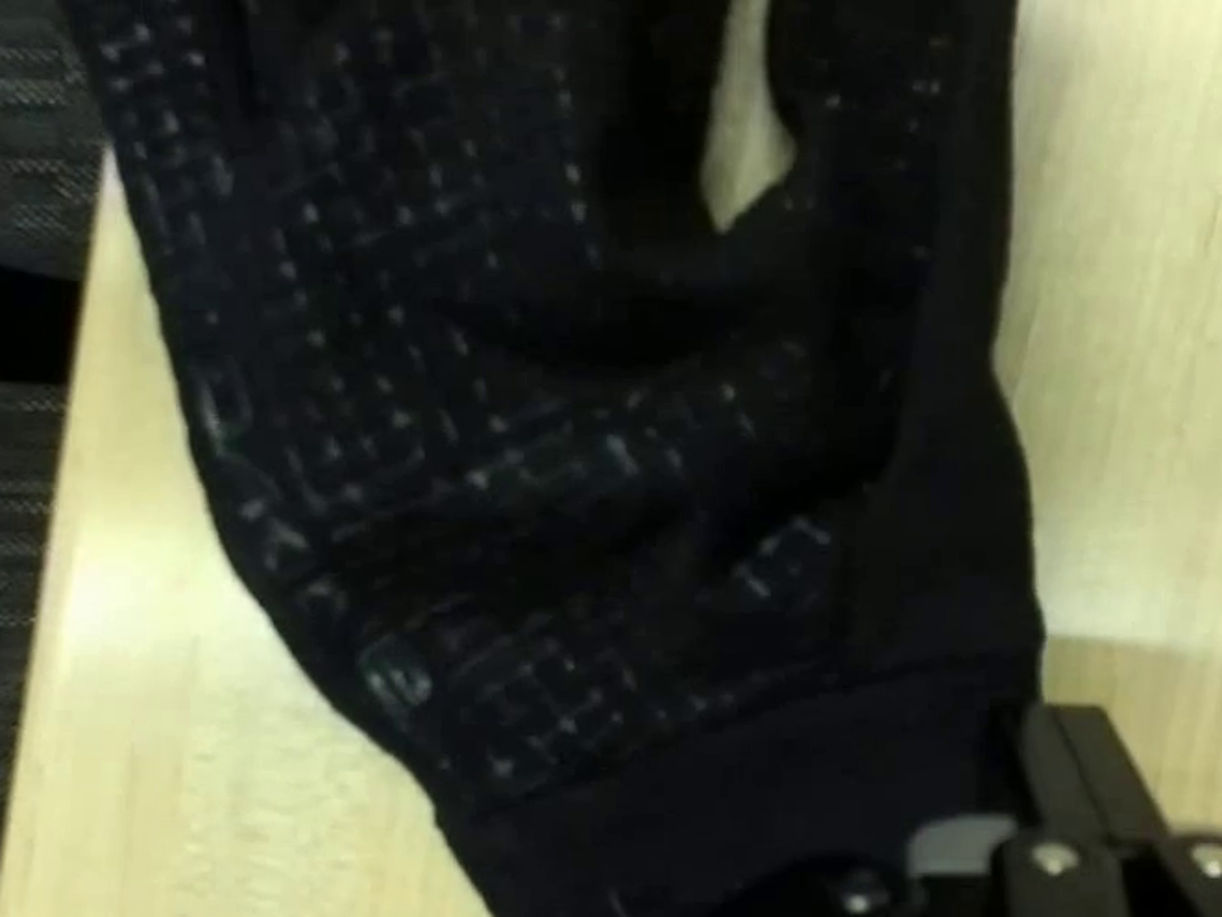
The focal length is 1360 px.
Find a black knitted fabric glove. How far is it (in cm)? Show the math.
Pixel: (601, 435)
Endpoints: (208, 496), (1021, 463)
Size in the image = √((1021 - 208)² + (496 - 463)²) = 814 px
Real size ≈ 10.3 cm
Distance from the camera = focal length × real size / size in the image = 1360 × 10.3 / 814 = 17.2 cm
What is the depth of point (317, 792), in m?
0.198
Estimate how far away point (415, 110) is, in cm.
15.9
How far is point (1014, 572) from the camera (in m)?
0.182
